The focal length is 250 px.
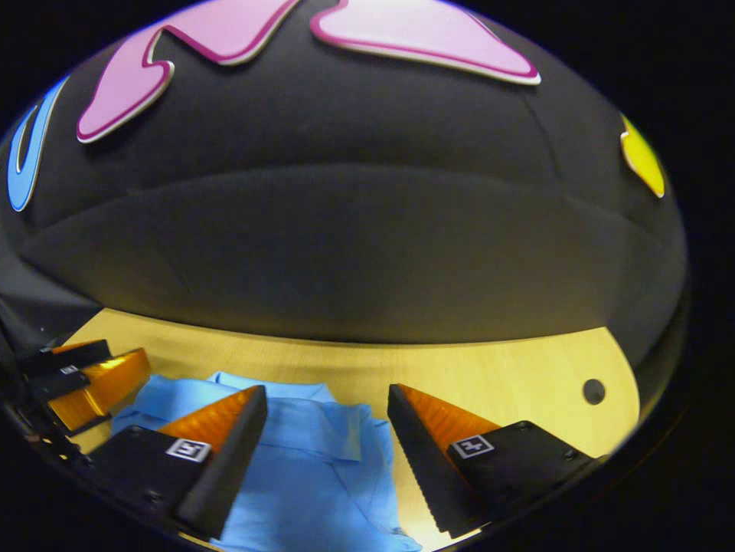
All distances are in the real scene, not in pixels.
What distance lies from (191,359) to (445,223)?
36.4cm

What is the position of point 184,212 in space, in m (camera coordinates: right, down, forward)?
(-0.142, -0.060, 0.149)

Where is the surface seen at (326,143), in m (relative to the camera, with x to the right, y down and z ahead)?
(-0.020, -0.087, 0.123)

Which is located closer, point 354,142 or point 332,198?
point 354,142

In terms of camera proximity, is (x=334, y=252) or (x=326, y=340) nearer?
(x=334, y=252)

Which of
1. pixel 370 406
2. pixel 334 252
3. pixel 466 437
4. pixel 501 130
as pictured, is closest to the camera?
pixel 466 437

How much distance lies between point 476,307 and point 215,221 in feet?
0.847

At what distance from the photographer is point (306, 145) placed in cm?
12.2

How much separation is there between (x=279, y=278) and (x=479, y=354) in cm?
26.9

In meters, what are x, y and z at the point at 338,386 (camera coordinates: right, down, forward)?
(-0.028, 0.141, 0.252)

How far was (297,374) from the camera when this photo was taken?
0.866ft

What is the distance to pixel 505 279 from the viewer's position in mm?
205

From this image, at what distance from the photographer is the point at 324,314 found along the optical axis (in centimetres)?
25.3

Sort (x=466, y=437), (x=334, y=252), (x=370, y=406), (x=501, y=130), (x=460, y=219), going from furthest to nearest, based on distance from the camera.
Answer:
(x=370, y=406)
(x=334, y=252)
(x=460, y=219)
(x=501, y=130)
(x=466, y=437)

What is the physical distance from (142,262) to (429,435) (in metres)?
0.314

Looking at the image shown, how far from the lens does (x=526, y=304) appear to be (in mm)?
233

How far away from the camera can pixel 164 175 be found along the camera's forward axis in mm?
121

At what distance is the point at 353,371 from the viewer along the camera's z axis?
0.891 ft

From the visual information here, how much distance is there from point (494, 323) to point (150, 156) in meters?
0.383

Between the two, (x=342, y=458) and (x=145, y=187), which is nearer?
(x=145, y=187)

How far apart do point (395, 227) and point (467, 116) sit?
10.0 cm

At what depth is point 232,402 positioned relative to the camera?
4.09 inches

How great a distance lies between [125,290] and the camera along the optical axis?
0.776 ft
